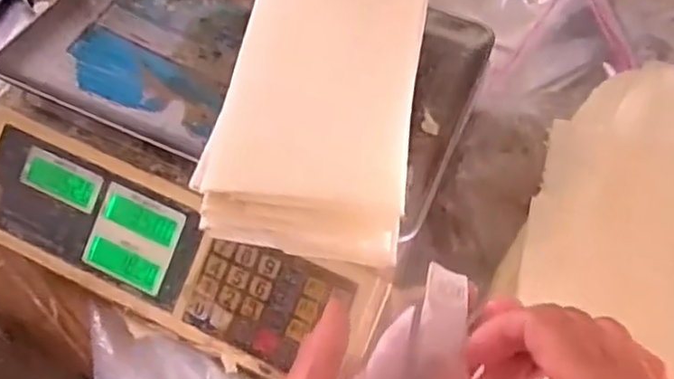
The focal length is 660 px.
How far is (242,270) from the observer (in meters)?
0.461

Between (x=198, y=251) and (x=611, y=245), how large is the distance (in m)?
0.302

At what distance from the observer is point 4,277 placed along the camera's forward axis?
54.1 centimetres

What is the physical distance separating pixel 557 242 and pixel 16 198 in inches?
15.96

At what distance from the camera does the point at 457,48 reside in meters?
0.541

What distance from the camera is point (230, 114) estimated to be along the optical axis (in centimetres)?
41.0

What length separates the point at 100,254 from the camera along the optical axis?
0.485 m

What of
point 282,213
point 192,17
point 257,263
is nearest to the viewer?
point 282,213

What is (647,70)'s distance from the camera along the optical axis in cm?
59.4

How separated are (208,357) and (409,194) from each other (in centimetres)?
18.1

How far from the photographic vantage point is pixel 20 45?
0.488 m

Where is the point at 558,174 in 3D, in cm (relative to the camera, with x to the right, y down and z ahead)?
(17.5, -1.3, 52.0)

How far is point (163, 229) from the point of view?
0.478m

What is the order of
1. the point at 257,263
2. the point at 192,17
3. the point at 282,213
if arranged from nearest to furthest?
the point at 282,213 → the point at 257,263 → the point at 192,17

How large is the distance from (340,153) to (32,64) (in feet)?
0.821

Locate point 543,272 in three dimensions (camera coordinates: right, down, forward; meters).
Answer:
(0.146, 0.058, 0.472)

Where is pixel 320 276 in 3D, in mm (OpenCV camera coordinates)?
(-12, 58, 451)

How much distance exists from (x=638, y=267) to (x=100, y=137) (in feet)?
1.327

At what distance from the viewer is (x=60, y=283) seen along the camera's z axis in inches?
20.00

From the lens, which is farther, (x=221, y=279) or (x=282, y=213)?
(x=221, y=279)

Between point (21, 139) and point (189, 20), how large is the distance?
0.160 metres

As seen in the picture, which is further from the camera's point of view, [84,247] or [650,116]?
[650,116]

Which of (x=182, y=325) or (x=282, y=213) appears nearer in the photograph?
(x=282, y=213)
